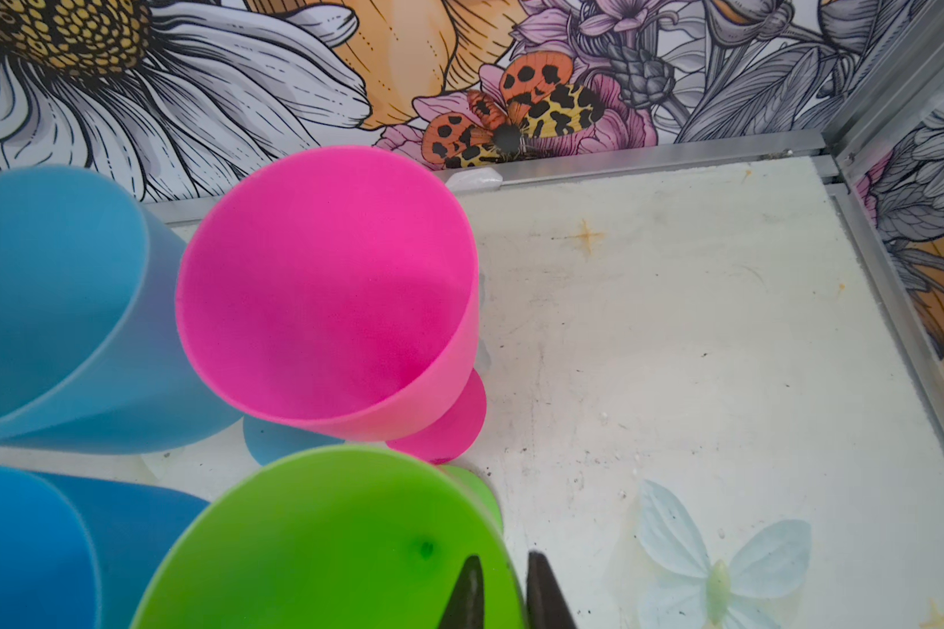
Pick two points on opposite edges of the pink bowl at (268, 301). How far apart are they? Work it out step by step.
True size ~ 8.6 cm
Opposite edges: (327, 147), (327, 434)
Apparent size = 434 - 147 = 287 px
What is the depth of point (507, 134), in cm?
32.8
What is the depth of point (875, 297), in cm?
28.5
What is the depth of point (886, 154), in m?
0.339
